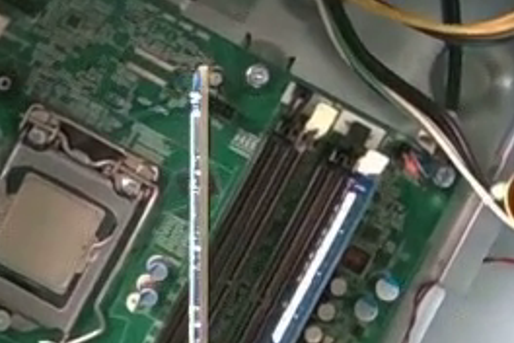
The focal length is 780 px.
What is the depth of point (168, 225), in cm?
26.8
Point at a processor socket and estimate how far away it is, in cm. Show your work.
Location: (67, 207)
Endpoints: (13, 312), (99, 139)
Size in the image = sqrt((99 - 13)^2 + (312 - 139)^2) = 193 px
Actual size ≈ 6.6 cm
Depth = focal length * actual size / size in the image = 780 * 6.6 / 193 = 26.7 cm
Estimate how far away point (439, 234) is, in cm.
27.8
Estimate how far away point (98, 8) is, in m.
0.27
